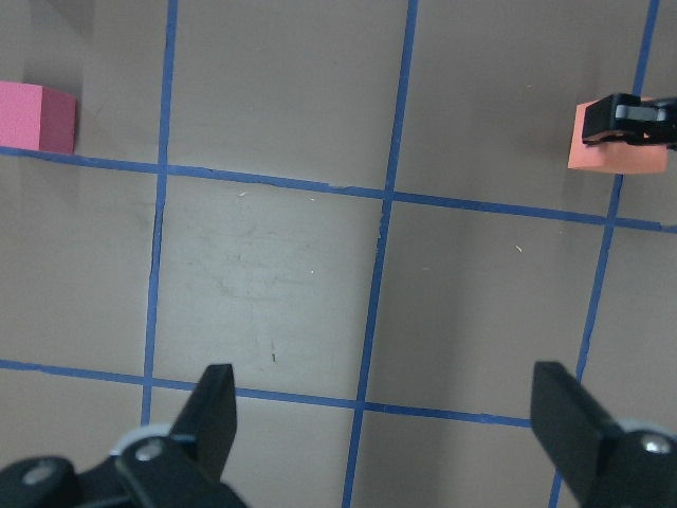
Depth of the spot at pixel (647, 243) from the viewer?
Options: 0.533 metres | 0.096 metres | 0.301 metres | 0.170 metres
0.533 metres
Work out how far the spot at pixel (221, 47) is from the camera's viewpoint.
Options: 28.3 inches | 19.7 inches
19.7 inches
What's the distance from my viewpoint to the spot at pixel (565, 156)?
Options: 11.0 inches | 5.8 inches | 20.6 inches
20.6 inches
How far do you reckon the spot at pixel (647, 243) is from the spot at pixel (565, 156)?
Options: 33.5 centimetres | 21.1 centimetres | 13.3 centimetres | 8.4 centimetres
13.3 centimetres
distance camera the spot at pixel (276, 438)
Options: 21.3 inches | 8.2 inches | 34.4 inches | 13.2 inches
21.3 inches
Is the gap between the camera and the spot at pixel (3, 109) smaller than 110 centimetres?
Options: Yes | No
Yes
